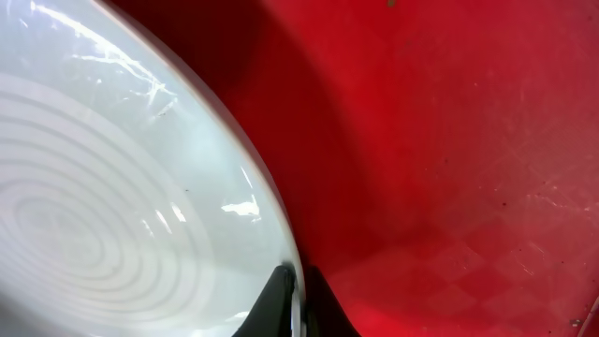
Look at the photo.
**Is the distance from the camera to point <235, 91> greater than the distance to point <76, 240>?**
Nope

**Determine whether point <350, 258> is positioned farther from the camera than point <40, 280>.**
Nope

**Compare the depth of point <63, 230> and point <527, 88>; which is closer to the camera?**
point <527, 88>

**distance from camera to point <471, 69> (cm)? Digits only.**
6.0

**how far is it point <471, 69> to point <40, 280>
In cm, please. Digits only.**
16.9

